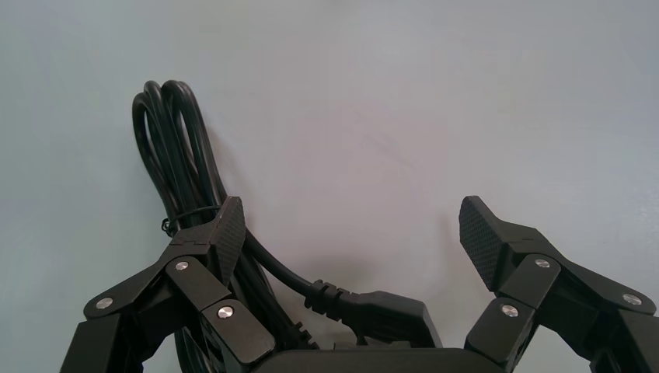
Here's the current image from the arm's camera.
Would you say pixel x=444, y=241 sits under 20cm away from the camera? Yes
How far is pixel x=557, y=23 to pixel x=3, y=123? Approximately 35.5cm
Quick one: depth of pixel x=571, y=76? Approximately 19.9cm
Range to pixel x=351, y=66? Approximately 21.1cm
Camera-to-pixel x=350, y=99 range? Approximately 20.1cm
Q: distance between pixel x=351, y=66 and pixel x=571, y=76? Approximately 13.1cm
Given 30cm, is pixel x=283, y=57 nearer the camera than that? Yes
